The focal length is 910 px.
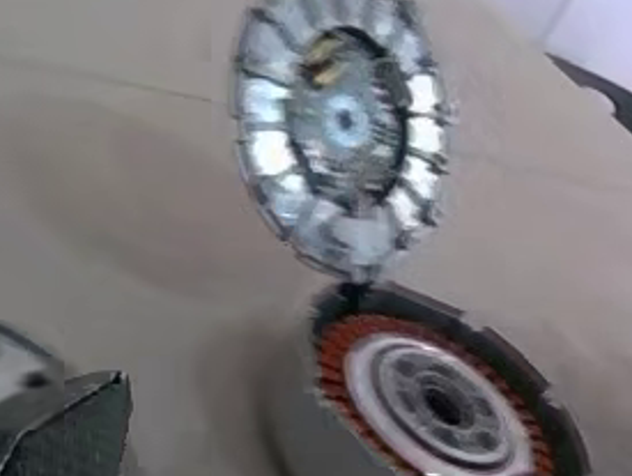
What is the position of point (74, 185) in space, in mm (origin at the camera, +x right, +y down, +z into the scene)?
(-74, -16, 284)

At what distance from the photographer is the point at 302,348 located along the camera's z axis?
0.230m

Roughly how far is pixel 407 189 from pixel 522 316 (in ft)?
0.374

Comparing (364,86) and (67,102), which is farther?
(67,102)

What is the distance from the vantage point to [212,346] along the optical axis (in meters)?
0.255

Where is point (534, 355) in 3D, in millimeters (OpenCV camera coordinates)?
(86, 46, 346)

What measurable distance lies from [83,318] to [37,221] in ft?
0.128

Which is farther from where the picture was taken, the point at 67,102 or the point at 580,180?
the point at 580,180

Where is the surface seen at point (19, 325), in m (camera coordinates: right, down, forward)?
(-0.072, 0.022, 0.222)

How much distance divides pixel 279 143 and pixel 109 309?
64 millimetres

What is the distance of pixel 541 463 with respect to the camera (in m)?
0.248

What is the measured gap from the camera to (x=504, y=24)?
0.816 meters

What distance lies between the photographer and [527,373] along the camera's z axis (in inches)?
10.83

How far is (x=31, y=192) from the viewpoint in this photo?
26.9cm

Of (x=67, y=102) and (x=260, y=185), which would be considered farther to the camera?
(x=67, y=102)

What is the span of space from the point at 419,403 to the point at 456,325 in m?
0.044

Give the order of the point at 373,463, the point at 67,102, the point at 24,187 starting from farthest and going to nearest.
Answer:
1. the point at 67,102
2. the point at 24,187
3. the point at 373,463

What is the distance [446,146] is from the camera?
29.4 centimetres

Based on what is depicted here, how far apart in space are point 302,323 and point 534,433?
78mm

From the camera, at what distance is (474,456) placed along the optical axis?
0.235 meters

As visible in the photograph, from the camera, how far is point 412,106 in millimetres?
286

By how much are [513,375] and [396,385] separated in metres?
0.050

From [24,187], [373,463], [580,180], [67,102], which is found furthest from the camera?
[580,180]
